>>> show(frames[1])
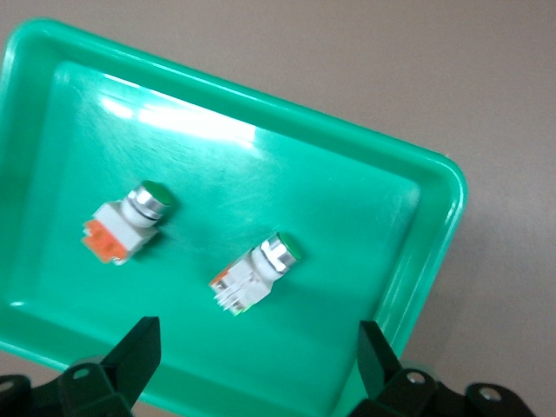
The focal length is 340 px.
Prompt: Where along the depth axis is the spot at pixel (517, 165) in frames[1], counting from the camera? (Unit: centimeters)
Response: 24.7 cm.

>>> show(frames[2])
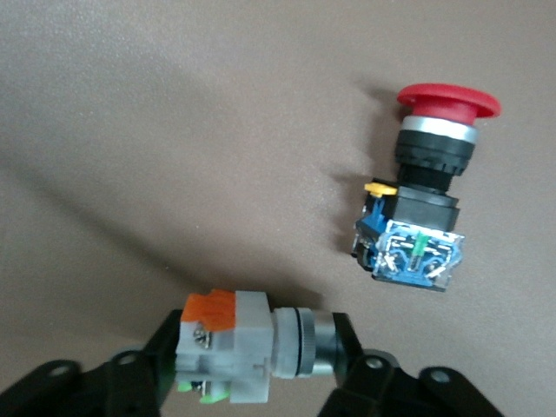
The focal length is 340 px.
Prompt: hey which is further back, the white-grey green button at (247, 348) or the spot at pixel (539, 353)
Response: That's the spot at pixel (539, 353).

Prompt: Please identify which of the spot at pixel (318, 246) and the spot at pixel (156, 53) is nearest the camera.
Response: Pretty sure it's the spot at pixel (156, 53).

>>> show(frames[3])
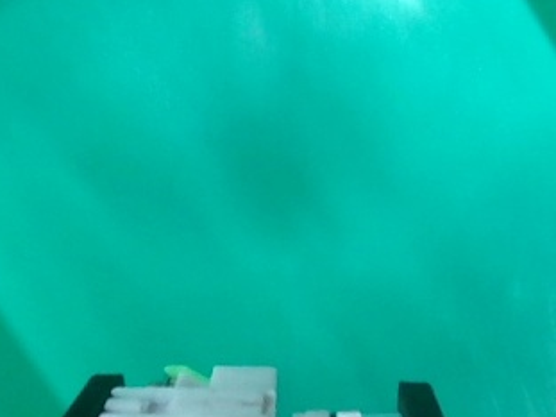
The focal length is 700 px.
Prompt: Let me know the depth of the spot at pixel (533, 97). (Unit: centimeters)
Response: Somewhere near 20.6 cm.

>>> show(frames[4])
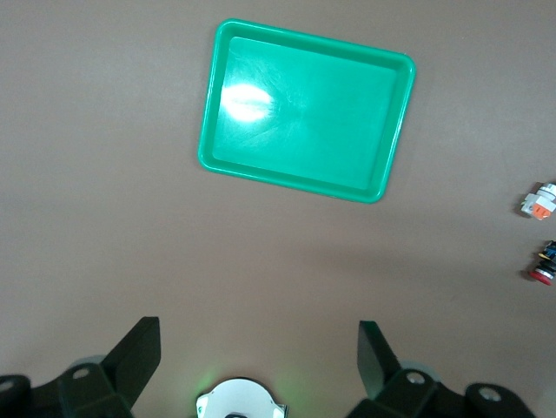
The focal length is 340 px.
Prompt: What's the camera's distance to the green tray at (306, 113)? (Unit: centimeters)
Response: 59.7 cm from the camera.

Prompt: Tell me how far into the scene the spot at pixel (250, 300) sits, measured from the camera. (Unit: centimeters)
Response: It's roughly 67.4 cm from the lens.

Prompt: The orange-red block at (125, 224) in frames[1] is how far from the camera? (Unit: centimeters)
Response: 23.9 cm from the camera.

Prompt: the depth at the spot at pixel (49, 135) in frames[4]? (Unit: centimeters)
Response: 61.8 cm from the camera.

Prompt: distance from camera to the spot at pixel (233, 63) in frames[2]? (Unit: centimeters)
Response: The spot at pixel (233, 63) in frames[2] sits about 13.8 cm away.

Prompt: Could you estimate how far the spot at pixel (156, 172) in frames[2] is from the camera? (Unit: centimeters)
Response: About 14.0 cm.

